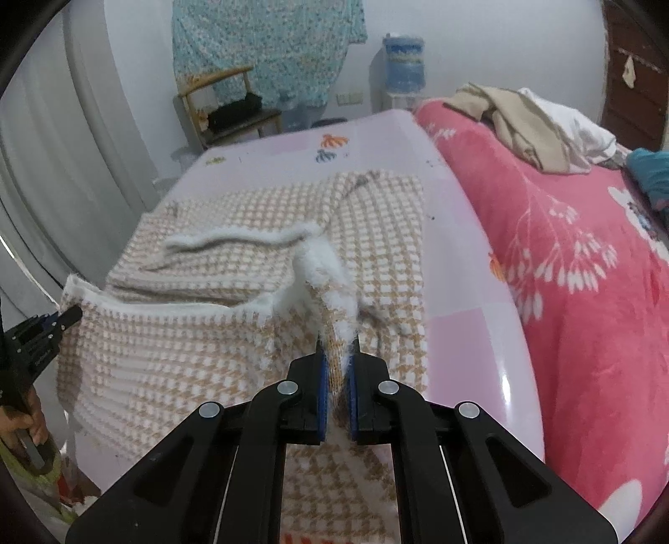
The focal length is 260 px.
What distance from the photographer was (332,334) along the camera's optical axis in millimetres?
114

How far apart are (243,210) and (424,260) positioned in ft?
0.68

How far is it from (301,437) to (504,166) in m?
0.40

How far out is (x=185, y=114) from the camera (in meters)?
1.32

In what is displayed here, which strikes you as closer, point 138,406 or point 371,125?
point 138,406

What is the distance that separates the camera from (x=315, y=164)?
1.410 ft

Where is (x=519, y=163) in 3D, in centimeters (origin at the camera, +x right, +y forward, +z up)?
(27.5, 30.0, 17.2)

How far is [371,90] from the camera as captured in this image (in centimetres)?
140.6

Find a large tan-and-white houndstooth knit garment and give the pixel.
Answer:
[188, 347]

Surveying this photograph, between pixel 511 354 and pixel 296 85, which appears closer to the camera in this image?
pixel 511 354

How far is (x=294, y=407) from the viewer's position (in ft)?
0.24

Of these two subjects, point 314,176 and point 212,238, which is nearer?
point 212,238

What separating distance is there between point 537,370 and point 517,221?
0.547 ft

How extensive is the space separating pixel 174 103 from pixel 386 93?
146.3cm

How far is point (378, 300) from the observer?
195 millimetres

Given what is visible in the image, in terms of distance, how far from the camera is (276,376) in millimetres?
130

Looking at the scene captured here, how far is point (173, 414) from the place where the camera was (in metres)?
0.12

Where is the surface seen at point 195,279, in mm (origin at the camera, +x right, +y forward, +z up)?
(-141, 224, -4)

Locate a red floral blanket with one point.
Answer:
(586,293)
